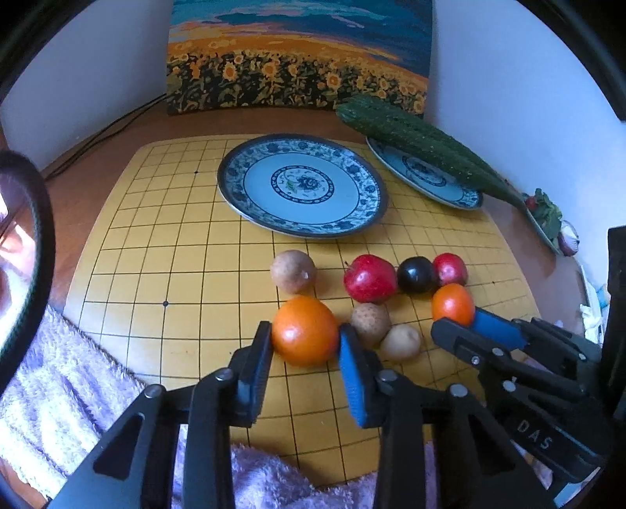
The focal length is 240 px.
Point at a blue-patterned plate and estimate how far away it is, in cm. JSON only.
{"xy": [294, 184], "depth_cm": 20.1}
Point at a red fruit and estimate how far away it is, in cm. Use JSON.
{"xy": [370, 276], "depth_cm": 13.1}
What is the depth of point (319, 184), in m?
0.207
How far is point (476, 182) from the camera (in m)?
0.230
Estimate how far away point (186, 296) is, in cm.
13.4
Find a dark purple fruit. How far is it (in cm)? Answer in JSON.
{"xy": [416, 273], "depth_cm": 14.6}
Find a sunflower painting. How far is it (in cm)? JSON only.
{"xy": [283, 67], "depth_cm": 28.2}
